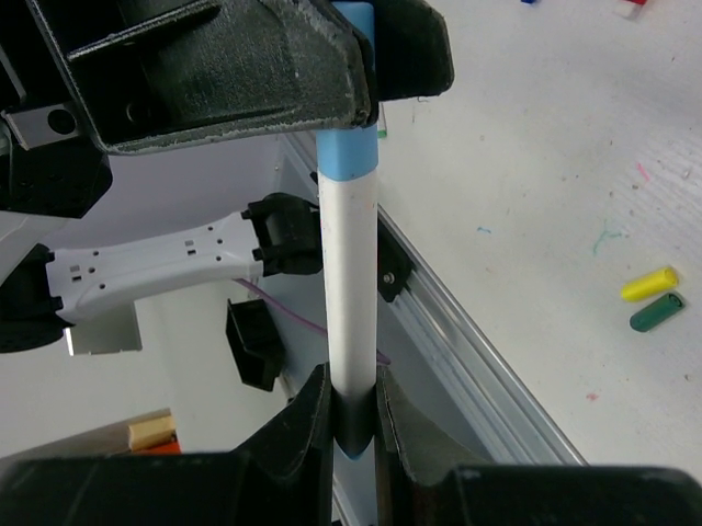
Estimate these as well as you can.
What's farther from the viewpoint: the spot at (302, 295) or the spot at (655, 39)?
spot at (302, 295)
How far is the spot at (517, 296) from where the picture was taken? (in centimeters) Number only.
36.8
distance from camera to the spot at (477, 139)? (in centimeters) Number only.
37.3
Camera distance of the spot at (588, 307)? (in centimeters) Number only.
31.3
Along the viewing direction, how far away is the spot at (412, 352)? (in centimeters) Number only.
51.7
